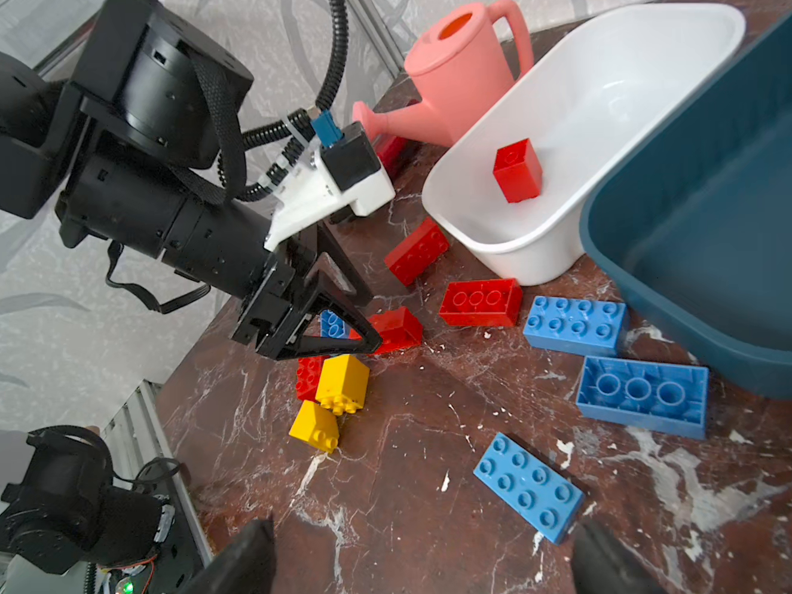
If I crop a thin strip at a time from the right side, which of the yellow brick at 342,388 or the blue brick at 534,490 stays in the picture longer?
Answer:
the yellow brick
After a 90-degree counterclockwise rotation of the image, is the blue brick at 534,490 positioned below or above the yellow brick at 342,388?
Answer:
above
